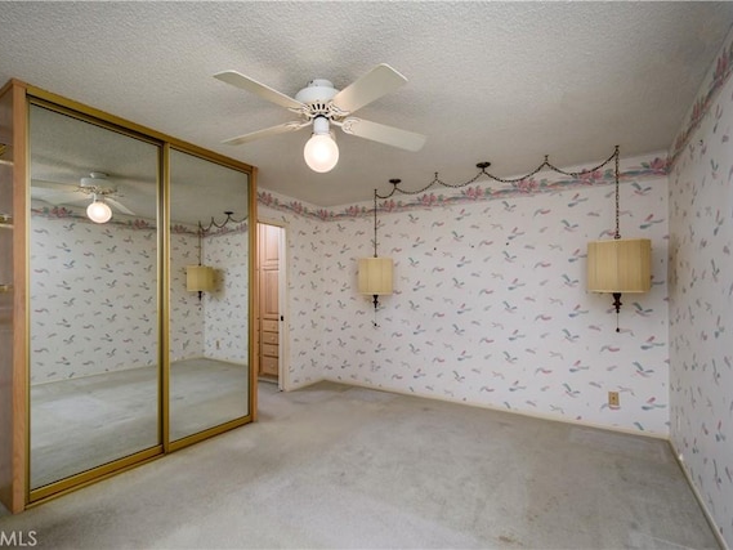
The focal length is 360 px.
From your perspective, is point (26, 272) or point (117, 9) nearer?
point (117, 9)

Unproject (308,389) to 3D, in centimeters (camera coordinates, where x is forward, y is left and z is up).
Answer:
(446, 72, -142)

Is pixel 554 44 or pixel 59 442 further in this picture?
pixel 59 442

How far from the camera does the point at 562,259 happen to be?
11.3 ft

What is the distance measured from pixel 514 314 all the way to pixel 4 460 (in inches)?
157

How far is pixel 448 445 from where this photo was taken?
9.54 feet

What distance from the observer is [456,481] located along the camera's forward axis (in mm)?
2371

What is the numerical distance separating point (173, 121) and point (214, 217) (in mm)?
846

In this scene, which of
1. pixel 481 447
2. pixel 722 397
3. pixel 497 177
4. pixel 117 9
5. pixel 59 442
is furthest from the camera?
pixel 497 177

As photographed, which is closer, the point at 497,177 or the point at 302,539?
the point at 302,539

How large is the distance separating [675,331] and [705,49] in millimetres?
1979

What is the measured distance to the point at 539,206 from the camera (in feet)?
11.7

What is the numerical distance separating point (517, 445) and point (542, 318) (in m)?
1.23

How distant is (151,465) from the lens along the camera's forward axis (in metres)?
2.52

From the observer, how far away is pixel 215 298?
313 centimetres

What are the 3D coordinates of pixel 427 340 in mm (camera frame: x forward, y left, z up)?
(4177, -699, -759)

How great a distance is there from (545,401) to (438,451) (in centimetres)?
137

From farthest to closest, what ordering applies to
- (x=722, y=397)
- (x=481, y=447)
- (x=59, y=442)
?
(x=481, y=447)
(x=59, y=442)
(x=722, y=397)

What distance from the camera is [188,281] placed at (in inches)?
116

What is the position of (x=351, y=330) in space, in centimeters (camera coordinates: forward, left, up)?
(476, 21, -73)

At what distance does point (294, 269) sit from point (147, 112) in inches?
96.5

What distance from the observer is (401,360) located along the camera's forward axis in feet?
14.3

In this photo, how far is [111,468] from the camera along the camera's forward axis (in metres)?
2.38
